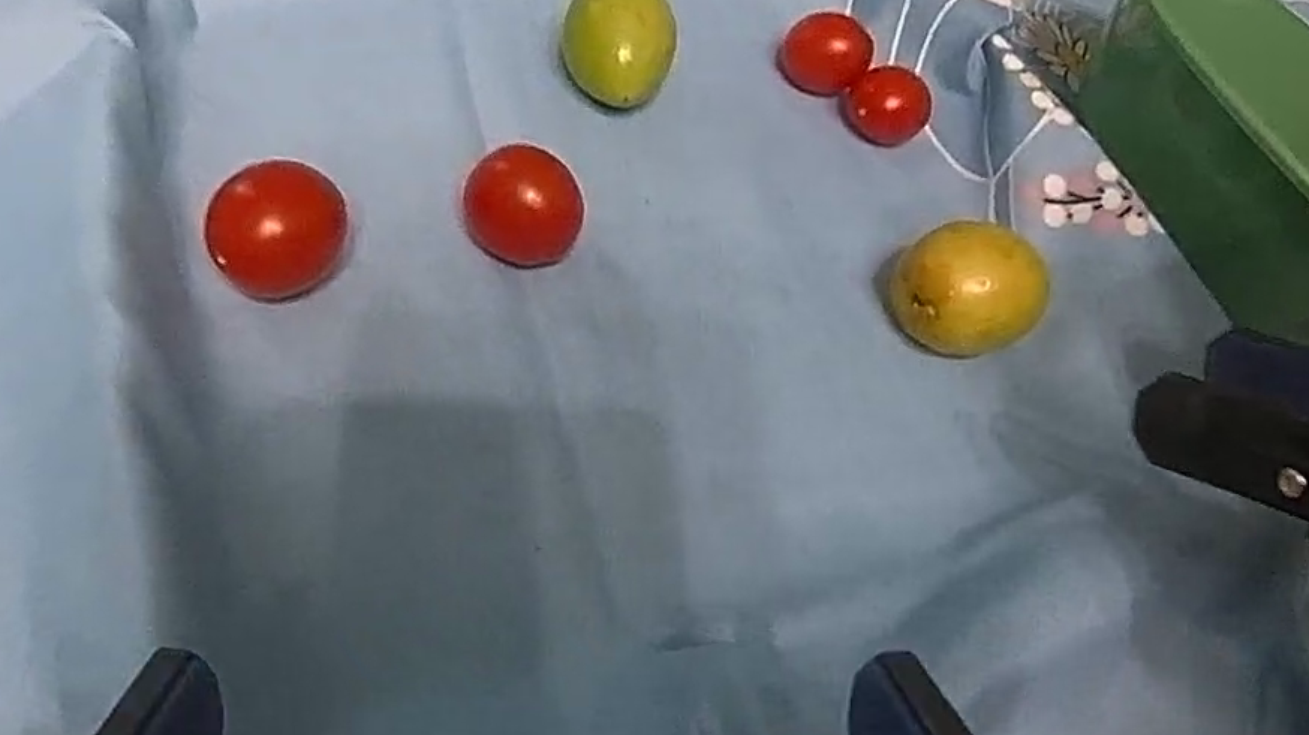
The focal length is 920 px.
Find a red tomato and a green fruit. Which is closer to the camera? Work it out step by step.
Red tomato: at (273, 226), depth ≈ 18.5 cm
Green fruit: at (622, 24), depth ≈ 24.1 cm
Compare the depths: 18.5 < 24.1
Answer: red tomato
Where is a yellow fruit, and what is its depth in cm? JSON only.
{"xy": [972, 288], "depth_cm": 20.8}
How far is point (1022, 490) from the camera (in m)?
0.205
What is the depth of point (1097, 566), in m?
0.171
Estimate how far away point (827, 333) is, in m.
0.224
